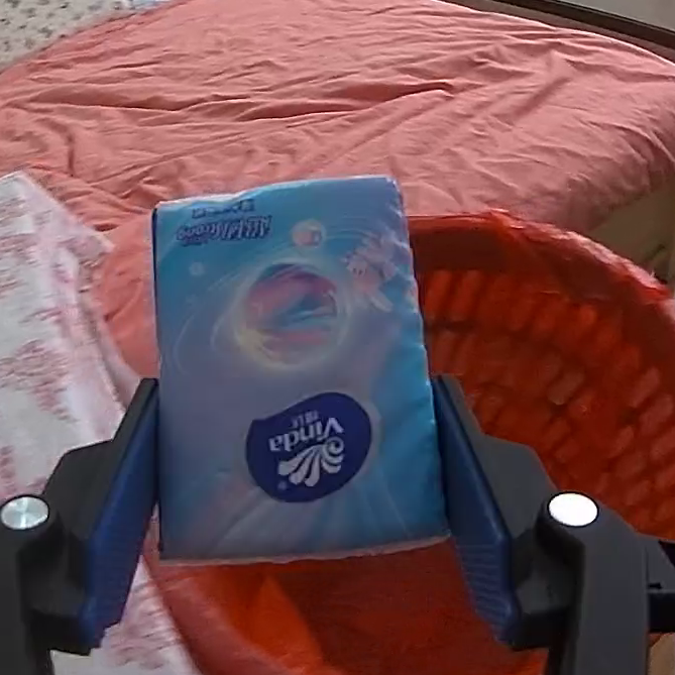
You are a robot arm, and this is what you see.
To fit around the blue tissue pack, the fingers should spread 48 mm.
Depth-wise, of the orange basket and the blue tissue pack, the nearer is the blue tissue pack.
